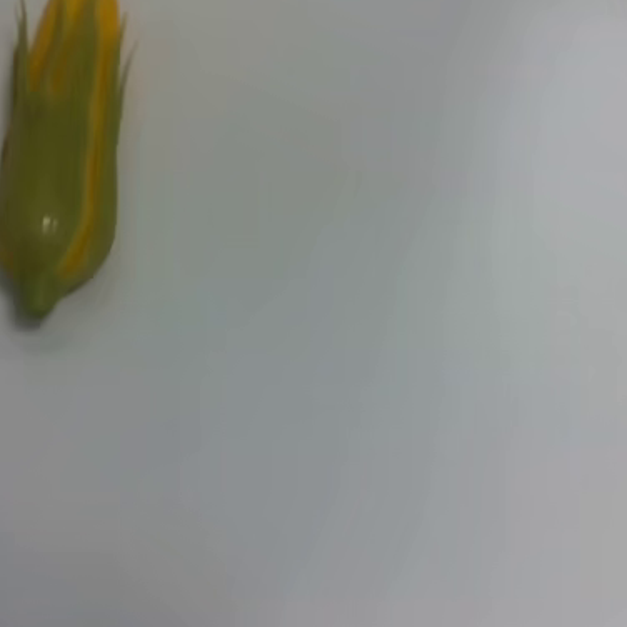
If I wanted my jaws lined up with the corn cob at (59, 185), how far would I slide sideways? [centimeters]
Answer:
About 11.5 cm left.
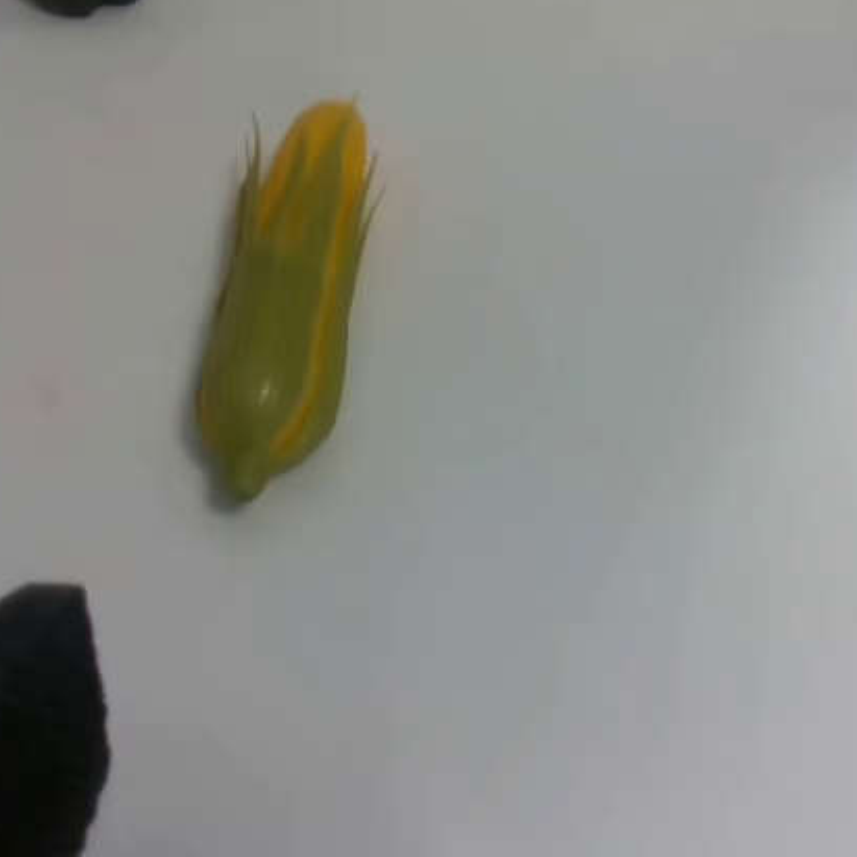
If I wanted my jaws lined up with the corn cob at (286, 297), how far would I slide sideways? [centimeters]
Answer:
About 11.7 cm left.
